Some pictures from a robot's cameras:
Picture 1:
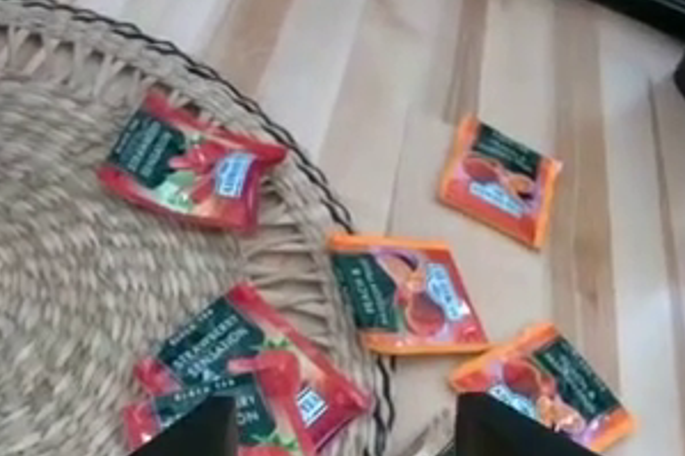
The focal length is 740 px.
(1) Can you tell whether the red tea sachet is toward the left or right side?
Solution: left
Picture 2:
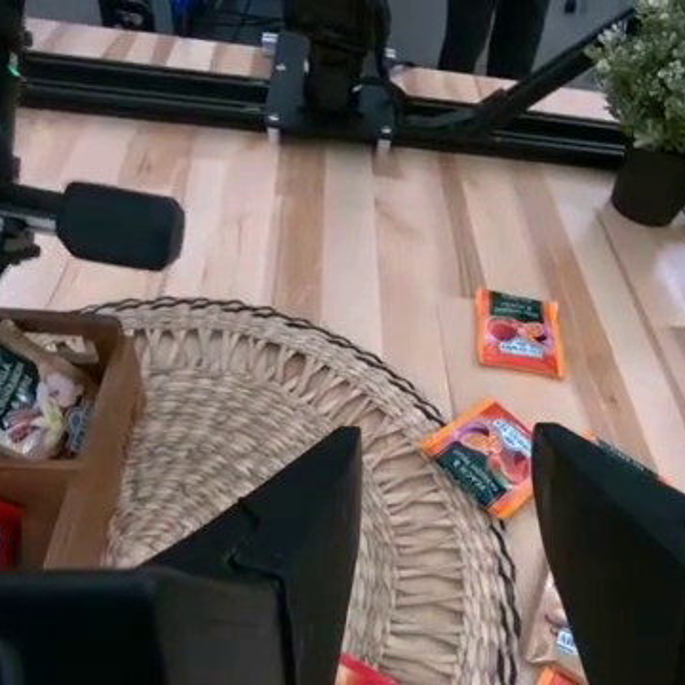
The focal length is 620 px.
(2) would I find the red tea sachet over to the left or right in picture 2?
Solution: right
